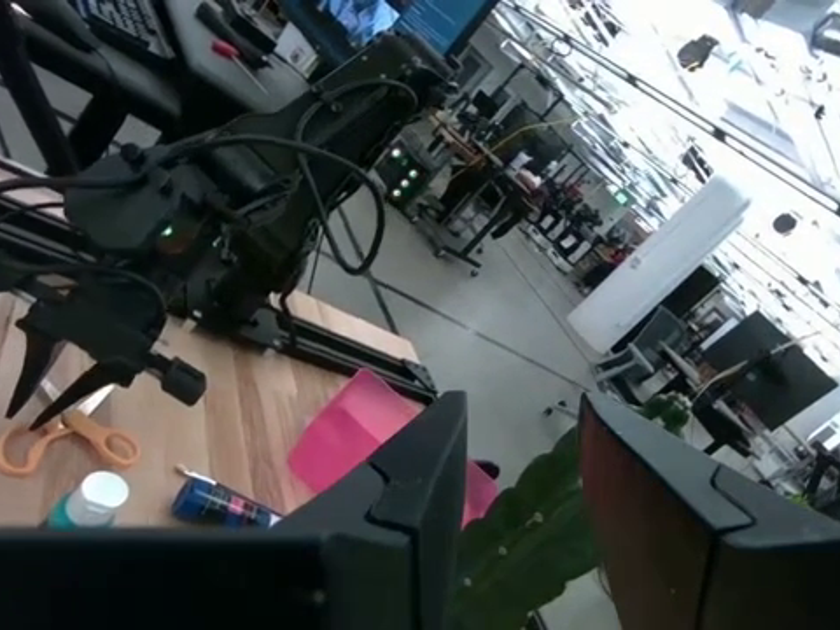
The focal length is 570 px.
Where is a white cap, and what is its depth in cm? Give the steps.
Position in the image: (98, 497)
Endpoints: (80, 486), (114, 514)
Apparent span = √((114 − 80)² + (514 − 486)²) = 44 px
Physical span ≈ 2.6 cm
Depth = focal length × physical span / apparent span = 570 × 2.6 / 44 = 33.7 cm
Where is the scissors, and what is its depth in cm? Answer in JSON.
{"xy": [114, 445], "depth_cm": 48.7}
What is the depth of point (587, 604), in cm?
268.0
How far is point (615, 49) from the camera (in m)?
5.32
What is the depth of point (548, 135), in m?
5.48
